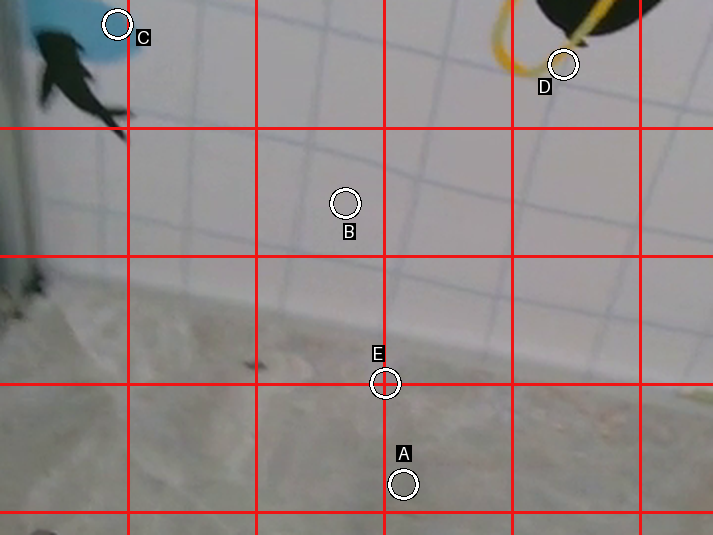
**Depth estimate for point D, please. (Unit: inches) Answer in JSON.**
{"estimate_in": 17.8}

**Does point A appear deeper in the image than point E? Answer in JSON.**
{"estimate": false}

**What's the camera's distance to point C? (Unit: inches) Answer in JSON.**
{"estimate_in": 19.2}

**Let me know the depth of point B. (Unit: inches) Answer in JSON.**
{"estimate_in": 20.5}

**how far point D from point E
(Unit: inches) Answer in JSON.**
{"estimate_in": 8.8}

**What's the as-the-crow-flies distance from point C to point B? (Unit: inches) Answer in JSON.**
{"estimate_in": 6.8}

